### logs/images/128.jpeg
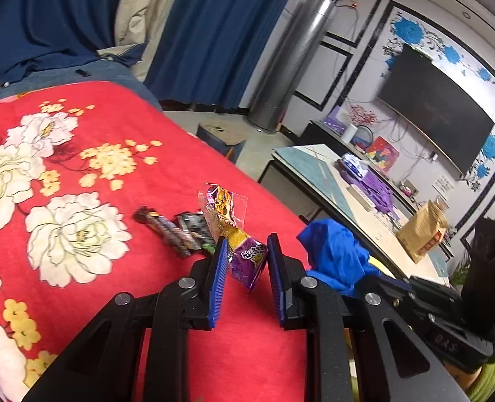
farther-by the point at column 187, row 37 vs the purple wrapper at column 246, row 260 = 116 centimeters.
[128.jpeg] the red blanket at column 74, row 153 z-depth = 21 centimeters.
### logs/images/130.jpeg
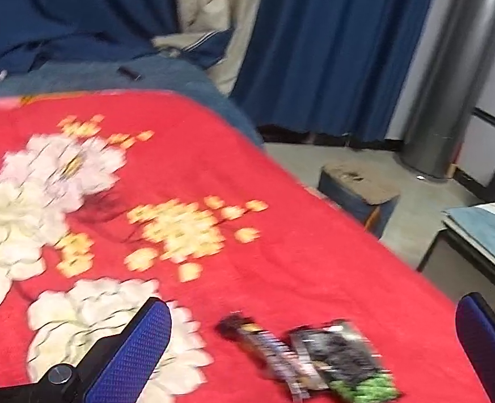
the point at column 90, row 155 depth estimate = 36 centimeters.
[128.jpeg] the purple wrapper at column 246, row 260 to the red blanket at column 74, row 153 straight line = 27 centimeters.
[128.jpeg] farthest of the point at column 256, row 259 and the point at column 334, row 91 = The point at column 334, row 91.
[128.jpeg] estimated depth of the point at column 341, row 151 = 177 centimeters.
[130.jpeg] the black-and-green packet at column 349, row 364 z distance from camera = 19 centimeters.
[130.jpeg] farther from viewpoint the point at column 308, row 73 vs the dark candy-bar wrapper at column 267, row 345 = The point at column 308, row 73.
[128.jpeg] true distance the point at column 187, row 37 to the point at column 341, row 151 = 168 centimeters.
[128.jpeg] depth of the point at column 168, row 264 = 18 centimeters.
